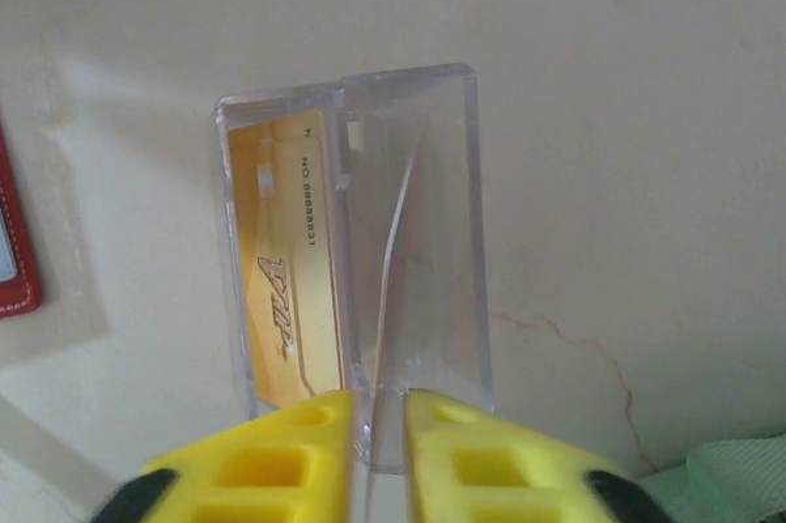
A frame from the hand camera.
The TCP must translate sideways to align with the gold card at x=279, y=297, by 3.1 centimeters left.
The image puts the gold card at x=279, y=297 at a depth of 15.7 centimeters.
